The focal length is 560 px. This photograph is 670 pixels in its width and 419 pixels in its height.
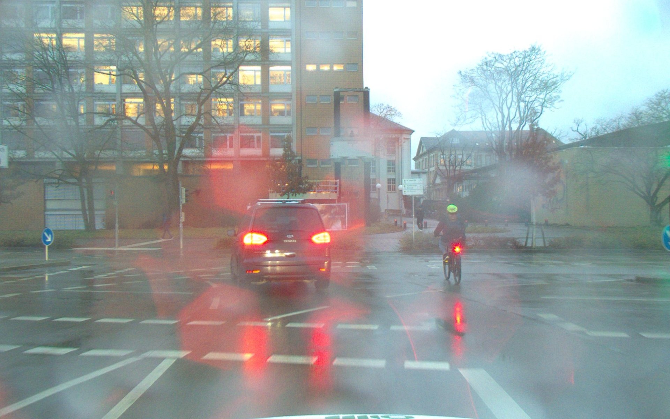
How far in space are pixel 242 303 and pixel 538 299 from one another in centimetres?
520

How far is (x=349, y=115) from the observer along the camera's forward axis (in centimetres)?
6701

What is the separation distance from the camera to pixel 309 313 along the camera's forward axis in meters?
10.3

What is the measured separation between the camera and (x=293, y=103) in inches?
2626

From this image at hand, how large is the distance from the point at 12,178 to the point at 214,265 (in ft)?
40.9

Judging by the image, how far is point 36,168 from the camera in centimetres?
1933

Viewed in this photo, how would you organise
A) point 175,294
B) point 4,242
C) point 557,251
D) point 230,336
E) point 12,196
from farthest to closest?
point 557,251, point 12,196, point 4,242, point 175,294, point 230,336

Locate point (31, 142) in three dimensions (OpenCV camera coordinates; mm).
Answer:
(-10518, -2057, 19198)

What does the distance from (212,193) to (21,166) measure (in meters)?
34.0

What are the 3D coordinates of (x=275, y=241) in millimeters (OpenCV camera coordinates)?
(-1193, 617, 10287)

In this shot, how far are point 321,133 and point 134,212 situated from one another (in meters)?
23.7

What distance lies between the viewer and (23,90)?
19.0m

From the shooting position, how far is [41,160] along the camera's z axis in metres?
19.5

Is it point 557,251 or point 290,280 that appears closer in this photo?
point 290,280

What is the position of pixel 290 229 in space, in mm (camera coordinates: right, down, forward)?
(-920, 404, 10382)

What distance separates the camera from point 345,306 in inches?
406

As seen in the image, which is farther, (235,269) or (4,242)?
(4,242)

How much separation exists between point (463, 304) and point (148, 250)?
22401 mm

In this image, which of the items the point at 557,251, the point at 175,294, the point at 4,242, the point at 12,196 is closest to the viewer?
the point at 175,294

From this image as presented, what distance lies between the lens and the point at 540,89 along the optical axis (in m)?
54.4

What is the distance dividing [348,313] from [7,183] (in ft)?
47.9

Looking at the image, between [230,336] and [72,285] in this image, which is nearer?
[230,336]

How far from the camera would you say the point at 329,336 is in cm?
1028
